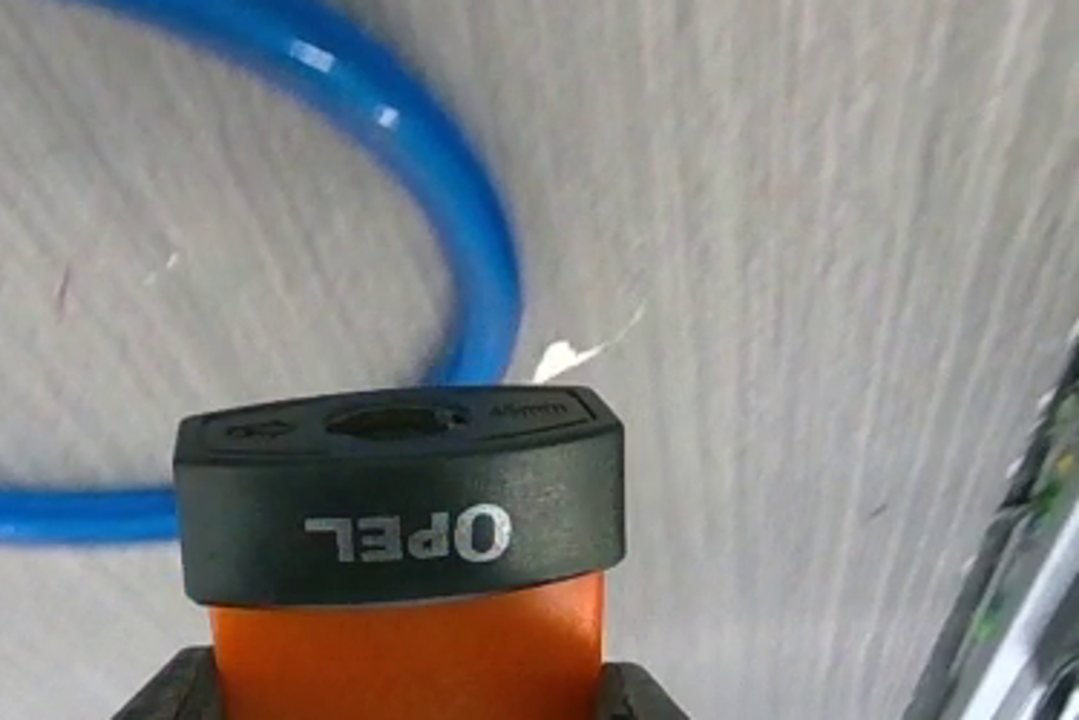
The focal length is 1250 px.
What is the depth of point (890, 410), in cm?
26.2
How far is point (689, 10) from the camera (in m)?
0.168
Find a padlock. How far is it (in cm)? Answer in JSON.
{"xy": [404, 540], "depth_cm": 11.9}
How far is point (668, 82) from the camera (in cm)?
18.0
